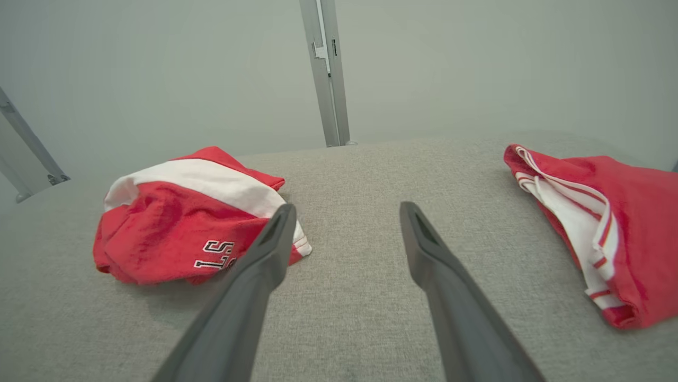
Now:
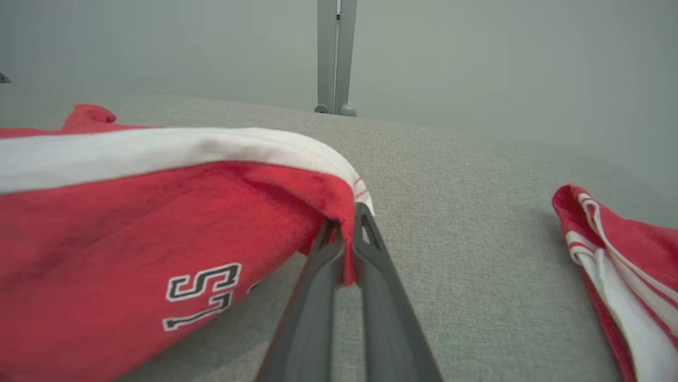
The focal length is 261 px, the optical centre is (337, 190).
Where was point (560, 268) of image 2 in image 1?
[518, 198]
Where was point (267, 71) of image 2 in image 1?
[283, 129]
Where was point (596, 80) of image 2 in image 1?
[544, 74]
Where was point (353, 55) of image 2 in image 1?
[347, 102]
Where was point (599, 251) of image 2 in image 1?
[535, 177]
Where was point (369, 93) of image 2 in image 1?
[366, 128]
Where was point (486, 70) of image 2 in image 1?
[453, 89]
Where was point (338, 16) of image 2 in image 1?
[329, 74]
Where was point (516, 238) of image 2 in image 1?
[485, 188]
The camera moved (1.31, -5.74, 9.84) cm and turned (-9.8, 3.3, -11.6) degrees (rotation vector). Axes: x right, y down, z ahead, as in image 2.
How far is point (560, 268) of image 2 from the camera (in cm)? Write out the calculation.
Match in image 1: (518, 198)
Lens distortion: too large to triangulate
Depth by eye ≈ 17.9 cm
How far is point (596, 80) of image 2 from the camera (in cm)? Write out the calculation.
Match in image 1: (544, 74)
Lens distortion: too large to triangulate
Depth by eye ≈ 44.1 cm
